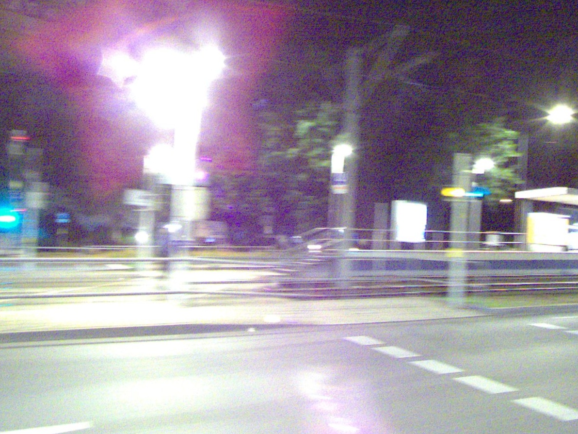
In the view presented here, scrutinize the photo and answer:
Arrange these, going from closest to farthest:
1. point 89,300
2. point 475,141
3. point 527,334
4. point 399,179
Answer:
1. point 527,334
2. point 89,300
3. point 475,141
4. point 399,179

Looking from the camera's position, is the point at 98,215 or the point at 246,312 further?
the point at 98,215

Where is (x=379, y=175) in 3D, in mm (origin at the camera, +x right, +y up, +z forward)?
(9130, 3982, 50204)

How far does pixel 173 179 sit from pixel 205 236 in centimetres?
3138

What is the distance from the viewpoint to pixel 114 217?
40.4 m

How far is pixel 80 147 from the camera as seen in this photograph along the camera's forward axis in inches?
1359

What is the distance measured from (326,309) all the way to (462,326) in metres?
2.33

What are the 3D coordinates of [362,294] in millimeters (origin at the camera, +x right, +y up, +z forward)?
(1852, -1899, 12334)

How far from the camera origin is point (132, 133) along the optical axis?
3507 cm

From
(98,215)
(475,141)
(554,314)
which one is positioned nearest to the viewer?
(554,314)

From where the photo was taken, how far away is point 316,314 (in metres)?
8.39

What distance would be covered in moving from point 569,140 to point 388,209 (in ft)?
122

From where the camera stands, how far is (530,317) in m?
9.25

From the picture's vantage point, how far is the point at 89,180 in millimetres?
34316

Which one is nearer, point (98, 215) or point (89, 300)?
point (89, 300)

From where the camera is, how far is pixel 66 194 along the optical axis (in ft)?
119

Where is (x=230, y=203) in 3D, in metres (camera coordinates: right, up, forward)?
(-4.71, 1.05, 37.75)

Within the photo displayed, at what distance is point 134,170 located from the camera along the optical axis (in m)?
35.8

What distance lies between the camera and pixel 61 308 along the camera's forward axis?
772 centimetres

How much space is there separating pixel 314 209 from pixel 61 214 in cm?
1776

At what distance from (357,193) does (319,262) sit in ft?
124

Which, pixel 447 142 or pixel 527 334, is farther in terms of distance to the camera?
pixel 447 142

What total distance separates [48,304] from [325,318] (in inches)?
202
